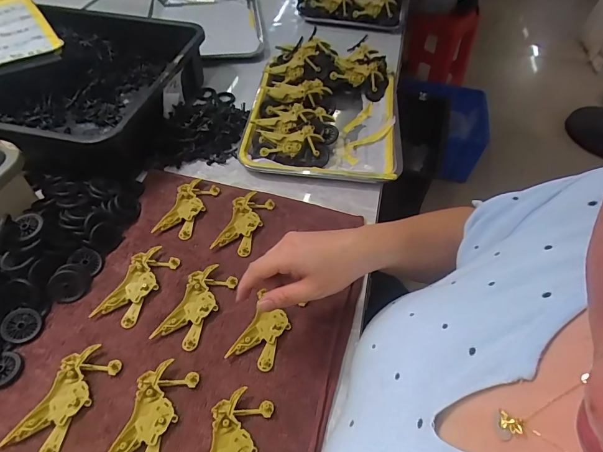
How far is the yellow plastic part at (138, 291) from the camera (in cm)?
43.9
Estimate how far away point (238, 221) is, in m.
0.50
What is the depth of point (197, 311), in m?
0.42
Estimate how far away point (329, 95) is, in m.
0.62
